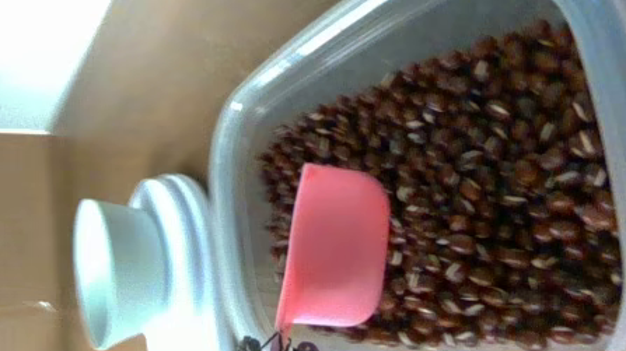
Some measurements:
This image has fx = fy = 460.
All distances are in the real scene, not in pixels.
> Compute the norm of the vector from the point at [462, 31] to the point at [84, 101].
roughly 754 mm
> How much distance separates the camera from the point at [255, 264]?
roughly 197 mm
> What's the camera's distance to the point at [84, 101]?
roughly 751 mm
